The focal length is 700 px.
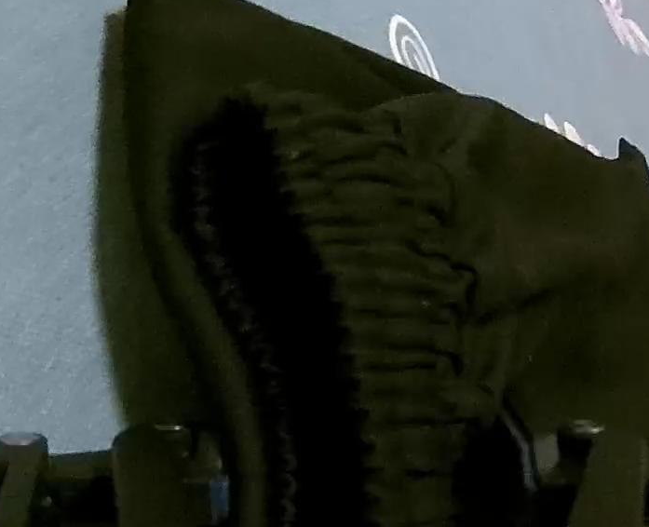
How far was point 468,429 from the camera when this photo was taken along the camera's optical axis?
0.124m

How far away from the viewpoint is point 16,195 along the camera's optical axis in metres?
0.126

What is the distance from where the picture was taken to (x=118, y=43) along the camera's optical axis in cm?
15.6

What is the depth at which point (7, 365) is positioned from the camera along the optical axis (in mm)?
114

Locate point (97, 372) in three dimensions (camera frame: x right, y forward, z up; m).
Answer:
(-0.043, 0.127, -0.021)

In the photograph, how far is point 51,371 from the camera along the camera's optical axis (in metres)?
0.120

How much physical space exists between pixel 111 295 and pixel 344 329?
0.153 ft

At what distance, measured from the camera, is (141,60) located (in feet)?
0.468

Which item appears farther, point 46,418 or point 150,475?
point 46,418

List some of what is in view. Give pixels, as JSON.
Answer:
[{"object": "black garment", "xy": [354, 182]}]

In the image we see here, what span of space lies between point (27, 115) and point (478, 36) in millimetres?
231

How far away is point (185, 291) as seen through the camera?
128 mm

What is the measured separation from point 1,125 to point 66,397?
5.5 cm

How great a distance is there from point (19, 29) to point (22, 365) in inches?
2.91

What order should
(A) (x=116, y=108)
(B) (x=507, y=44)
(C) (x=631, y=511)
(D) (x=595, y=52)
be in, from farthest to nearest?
(D) (x=595, y=52), (B) (x=507, y=44), (A) (x=116, y=108), (C) (x=631, y=511)

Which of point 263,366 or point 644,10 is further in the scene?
point 644,10

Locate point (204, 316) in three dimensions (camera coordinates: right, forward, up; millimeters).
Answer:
(-22, 126, -10)

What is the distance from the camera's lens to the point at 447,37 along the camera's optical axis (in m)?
0.281
